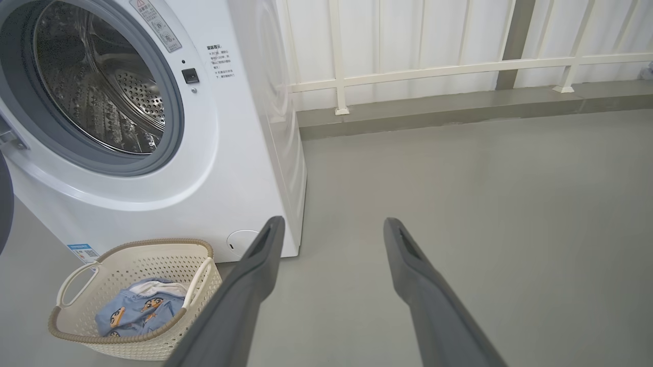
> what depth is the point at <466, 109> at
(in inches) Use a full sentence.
From the lens, the point at <466, 109> is about 41.4 inches away.
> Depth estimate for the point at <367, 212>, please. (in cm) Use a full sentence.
The z-distance from the camera to the point at <367, 212> is 71.7 centimeters.
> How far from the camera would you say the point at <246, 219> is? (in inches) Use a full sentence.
The range from the camera to the point at <246, 219> is 20.8 inches.
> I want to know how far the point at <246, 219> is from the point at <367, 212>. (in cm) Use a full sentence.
The actual distance between the point at <246, 219> and the point at <367, 212> is close to 34.0 centimeters.
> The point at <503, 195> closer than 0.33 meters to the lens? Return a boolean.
false
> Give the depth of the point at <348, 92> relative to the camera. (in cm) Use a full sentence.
Seen from the camera, the point at <348, 92> lies at a depth of 118.9 centimeters.
